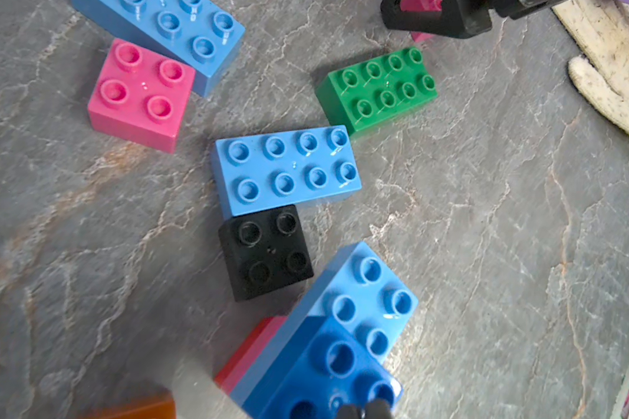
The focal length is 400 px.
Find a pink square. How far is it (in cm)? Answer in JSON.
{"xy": [141, 92], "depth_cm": 15.9}
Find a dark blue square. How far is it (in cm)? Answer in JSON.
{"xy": [308, 402], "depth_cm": 10.2}
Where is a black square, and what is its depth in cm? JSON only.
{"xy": [267, 250], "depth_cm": 16.9}
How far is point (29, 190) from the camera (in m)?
0.152
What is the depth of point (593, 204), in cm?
31.0
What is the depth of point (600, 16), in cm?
36.7
